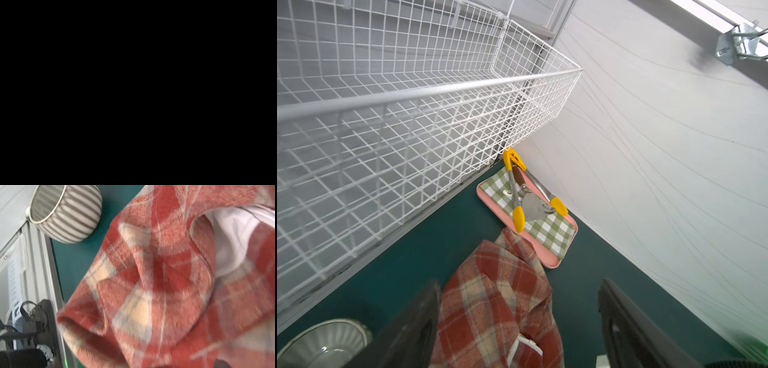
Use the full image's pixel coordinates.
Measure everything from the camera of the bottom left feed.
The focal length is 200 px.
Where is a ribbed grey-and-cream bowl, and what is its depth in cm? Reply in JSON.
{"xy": [68, 209], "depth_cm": 27.3}
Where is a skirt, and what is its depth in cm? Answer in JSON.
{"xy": [244, 302], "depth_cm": 15.6}
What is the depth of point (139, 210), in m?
0.233
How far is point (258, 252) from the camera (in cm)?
15.2
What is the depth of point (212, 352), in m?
0.164
